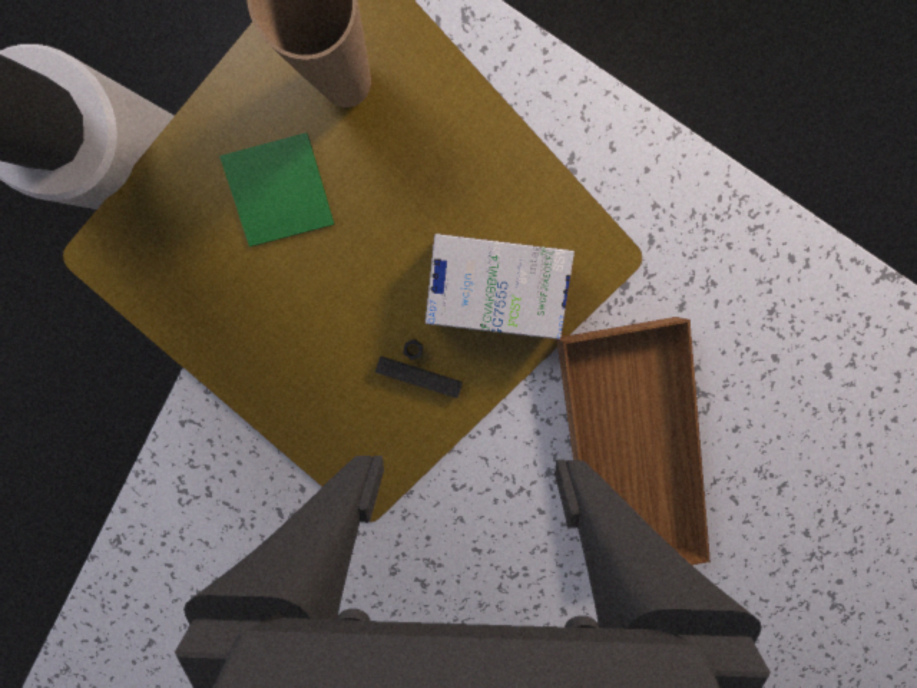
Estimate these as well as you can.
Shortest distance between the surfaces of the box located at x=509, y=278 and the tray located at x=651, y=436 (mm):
7
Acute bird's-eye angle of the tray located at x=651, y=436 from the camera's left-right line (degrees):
80
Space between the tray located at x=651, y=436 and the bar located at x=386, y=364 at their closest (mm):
73
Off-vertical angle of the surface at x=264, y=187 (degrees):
90
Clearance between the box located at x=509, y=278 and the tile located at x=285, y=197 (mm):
71
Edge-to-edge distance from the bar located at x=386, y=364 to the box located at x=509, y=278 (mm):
36
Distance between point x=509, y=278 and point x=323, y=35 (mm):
183
